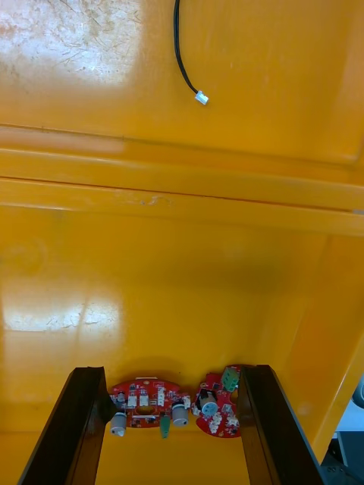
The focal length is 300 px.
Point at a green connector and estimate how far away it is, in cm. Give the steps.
Position in the image: (230, 377)
Opposite edges: (226, 390), (233, 369)
Size in pixels = √((233 − 226)² + (390 − 369)²) = 22 px
Physical size ≈ 2.1 cm
Depth = focal length × physical size ÷ size in pixels = 300 × 2.1 ÷ 22 = 28.6 cm
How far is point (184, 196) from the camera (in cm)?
16.2
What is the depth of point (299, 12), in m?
0.189
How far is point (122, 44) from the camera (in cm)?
18.8
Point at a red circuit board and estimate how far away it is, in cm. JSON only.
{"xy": [225, 420], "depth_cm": 31.1}
